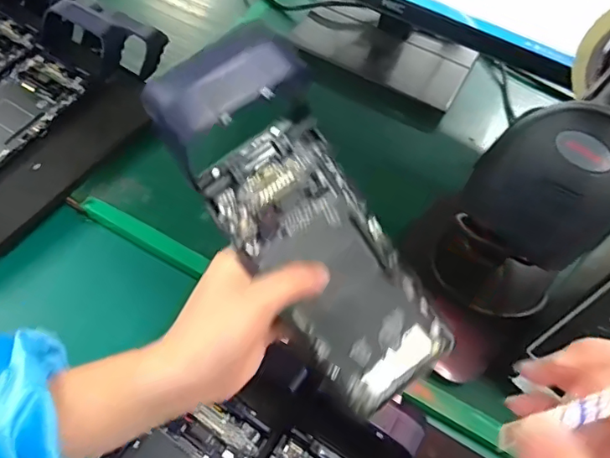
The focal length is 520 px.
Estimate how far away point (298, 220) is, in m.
0.270
